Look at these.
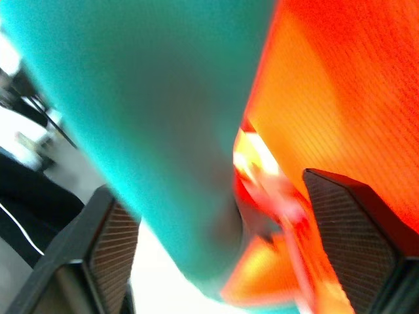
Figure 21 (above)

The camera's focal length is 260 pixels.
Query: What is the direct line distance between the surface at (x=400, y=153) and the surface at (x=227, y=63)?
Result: That's roughly 7.7 cm.
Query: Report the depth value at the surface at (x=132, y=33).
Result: I'd estimate 6.3 cm.
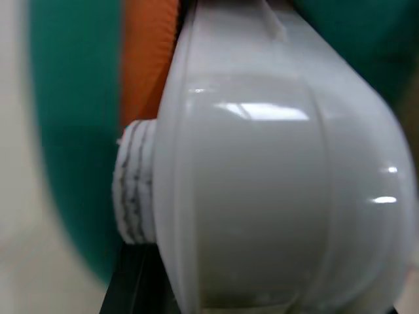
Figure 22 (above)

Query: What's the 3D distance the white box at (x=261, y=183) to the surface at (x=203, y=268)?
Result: It's about 2.2 cm.
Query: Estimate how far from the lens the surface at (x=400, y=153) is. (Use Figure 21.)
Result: Close to 9.4 cm.
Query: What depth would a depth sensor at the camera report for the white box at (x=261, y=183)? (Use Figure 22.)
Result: Close to 5.3 cm.
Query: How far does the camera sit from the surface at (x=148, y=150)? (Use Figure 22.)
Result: The surface at (x=148, y=150) sits about 5.9 cm away.
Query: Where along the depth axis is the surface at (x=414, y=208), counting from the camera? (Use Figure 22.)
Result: Around 5.7 cm.
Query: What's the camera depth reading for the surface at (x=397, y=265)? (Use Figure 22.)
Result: That's 5.8 cm.
